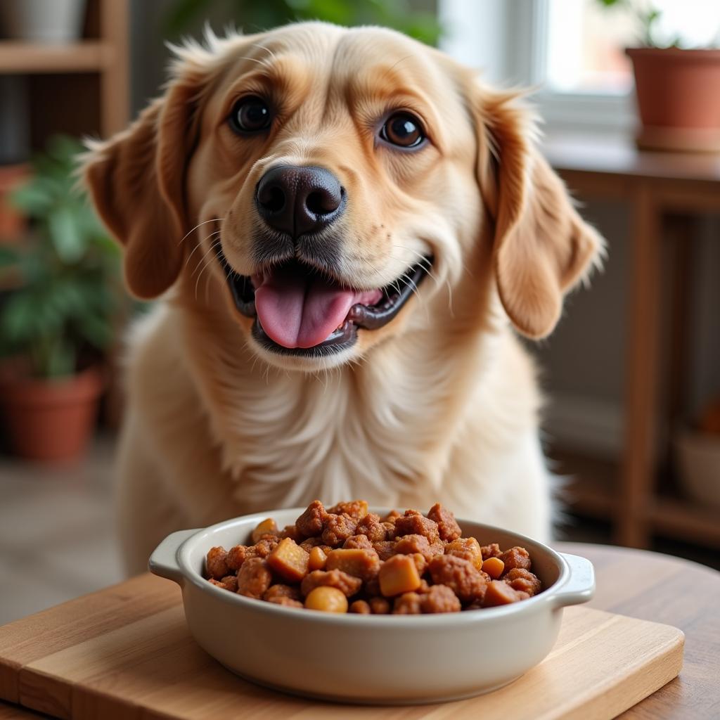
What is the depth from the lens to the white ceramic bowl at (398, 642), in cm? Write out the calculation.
Opposite edges: (149, 564), (594, 594)
True size across the line of sight ≈ 17.6 cm
Size in pixels = √((594 - 149)² + (594 - 564)²) = 446 px
Focal length ≈ 1640 px
Depth = focal length × true size / size in pixels = 1640 × 17.6 / 446 = 64.7 cm
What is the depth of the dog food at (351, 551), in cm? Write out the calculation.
Opposite edges: (204, 560), (531, 560)
True size across the line of sight ≈ 13.5 cm
Size in pixels = 531 - 204 = 327 px
Depth = focal length × true size / size in pixels = 1640 × 13.5 / 327 = 67.7 cm
